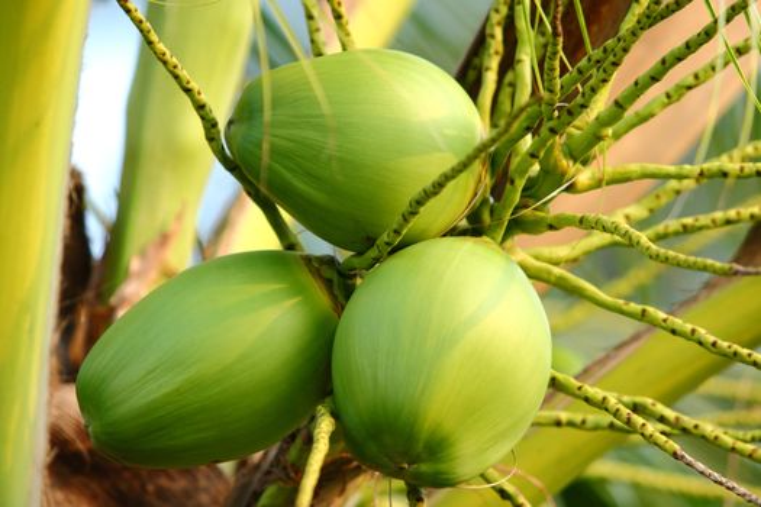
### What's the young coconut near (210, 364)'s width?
That'd be about 0.15 m.

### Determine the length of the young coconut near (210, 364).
0.22 m, roughly.

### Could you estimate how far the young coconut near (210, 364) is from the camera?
Roughly 1.47 m.

